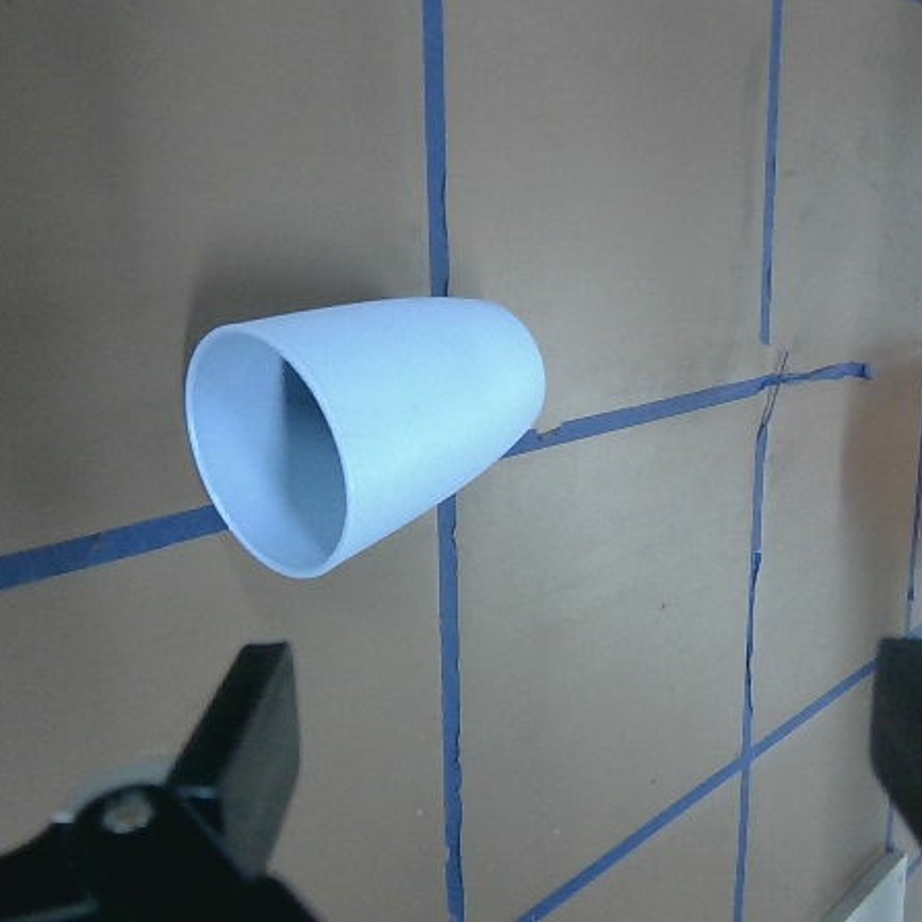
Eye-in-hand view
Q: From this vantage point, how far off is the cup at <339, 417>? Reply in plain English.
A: The cup at <339, 417> lies at roughly 26.2 centimeters from the camera.
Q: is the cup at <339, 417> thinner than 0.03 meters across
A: No.
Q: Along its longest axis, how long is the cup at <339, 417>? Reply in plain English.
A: End to end, the cup at <339, 417> spans about 12.2 centimeters.
